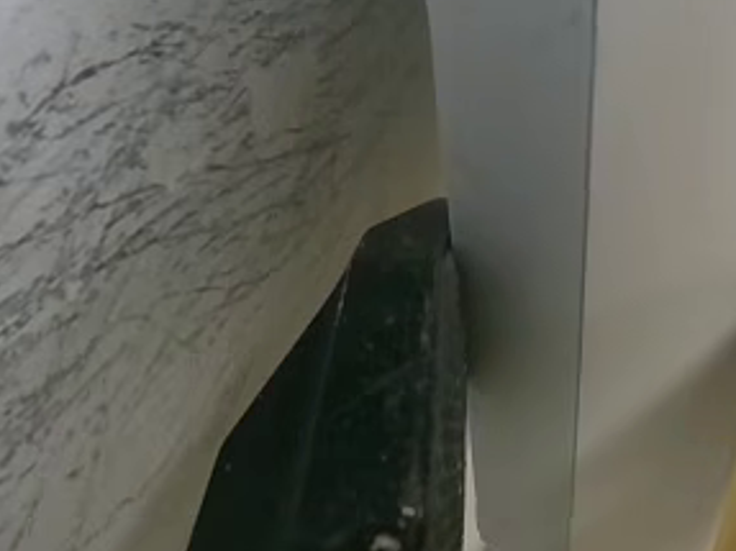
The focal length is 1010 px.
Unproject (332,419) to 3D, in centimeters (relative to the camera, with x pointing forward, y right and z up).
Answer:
(6.9, -0.2, -0.9)

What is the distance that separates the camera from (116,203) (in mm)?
95

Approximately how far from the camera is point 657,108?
0.066m

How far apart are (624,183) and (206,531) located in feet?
0.118

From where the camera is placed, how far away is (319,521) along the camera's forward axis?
0.065m

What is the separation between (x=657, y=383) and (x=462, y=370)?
18 millimetres

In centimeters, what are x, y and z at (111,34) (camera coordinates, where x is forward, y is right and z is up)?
(8.5, -2.1, 2.0)

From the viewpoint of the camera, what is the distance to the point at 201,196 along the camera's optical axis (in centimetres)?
10.4

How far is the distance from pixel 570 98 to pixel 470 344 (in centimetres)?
2.8

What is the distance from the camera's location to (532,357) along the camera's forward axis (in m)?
0.087

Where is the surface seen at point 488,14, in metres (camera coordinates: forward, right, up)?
(0.065, 0.008, 0.017)

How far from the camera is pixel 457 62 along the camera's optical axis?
0.225ft

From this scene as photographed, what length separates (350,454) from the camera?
0.067 m

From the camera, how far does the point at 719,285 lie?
0.077 meters

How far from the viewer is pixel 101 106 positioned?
0.289 feet

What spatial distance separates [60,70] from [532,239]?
0.040 m

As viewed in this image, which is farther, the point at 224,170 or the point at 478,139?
the point at 224,170
